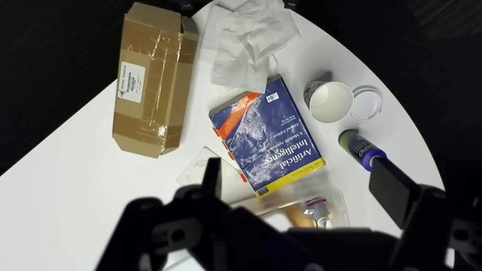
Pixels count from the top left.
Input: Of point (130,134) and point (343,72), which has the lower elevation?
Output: Point (343,72).
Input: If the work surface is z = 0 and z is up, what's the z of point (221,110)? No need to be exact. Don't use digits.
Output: Three centimetres.
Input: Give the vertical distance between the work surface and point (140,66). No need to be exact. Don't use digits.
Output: Six centimetres.
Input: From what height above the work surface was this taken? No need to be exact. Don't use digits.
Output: Sixty-four centimetres.
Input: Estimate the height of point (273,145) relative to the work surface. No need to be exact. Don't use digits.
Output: Four centimetres.
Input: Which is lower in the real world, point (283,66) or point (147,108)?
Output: Point (283,66).
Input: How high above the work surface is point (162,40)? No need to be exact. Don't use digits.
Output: Six centimetres.
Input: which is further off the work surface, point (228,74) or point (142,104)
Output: Point (142,104).
